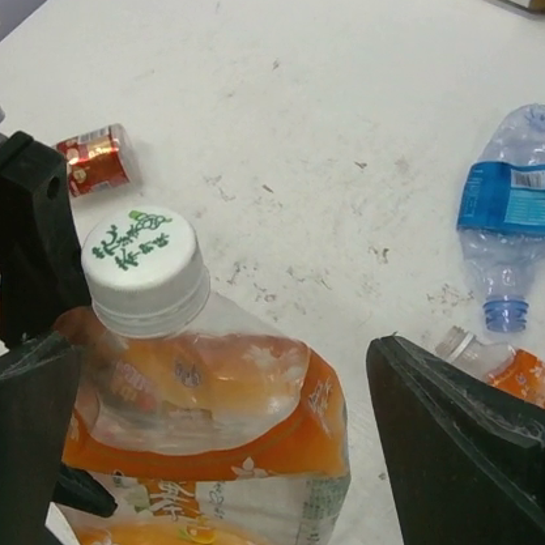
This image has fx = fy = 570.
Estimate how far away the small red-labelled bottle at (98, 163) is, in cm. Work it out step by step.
Real span ≈ 5.5 cm
Endpoints: (88, 132), (107, 189)
Apparent span = √((107 − 88)² + (189 − 132)²) = 60 px
Depth = focal length × real span / apparent span = 570 × 5.5 / 60 = 52.2 cm
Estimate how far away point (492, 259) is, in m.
0.47
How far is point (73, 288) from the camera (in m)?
0.20
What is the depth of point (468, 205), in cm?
49.6
